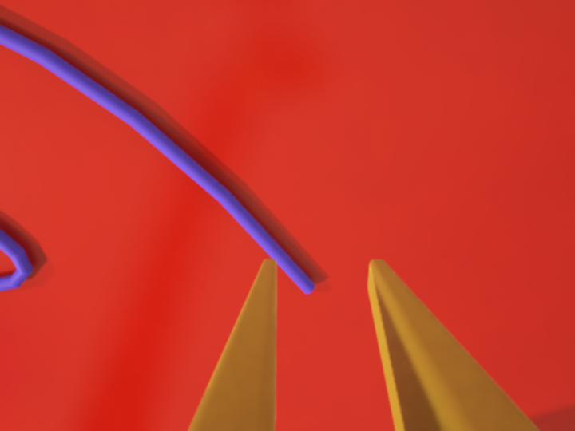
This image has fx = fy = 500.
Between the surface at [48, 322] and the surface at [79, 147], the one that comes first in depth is the surface at [79, 147].
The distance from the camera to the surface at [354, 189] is twenty-one centimetres.
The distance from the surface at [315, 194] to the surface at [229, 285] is six centimetres.
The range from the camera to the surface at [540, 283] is twenty-four centimetres.
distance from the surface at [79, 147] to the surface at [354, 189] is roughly eleven centimetres
